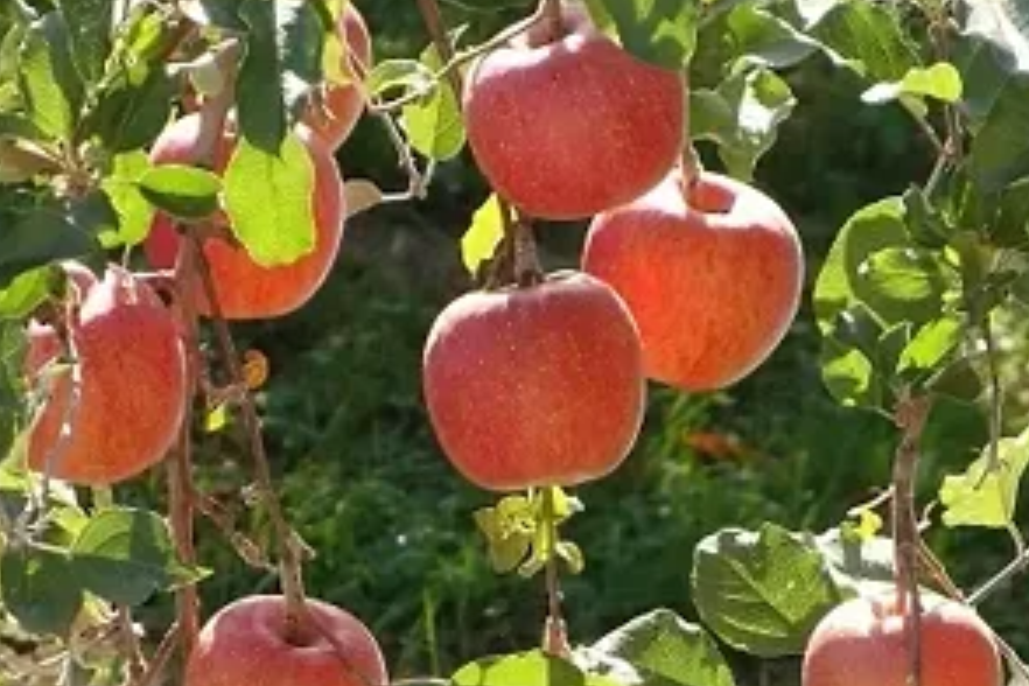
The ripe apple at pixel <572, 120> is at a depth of 2.02 m.
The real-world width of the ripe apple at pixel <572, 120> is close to 0.08 m.
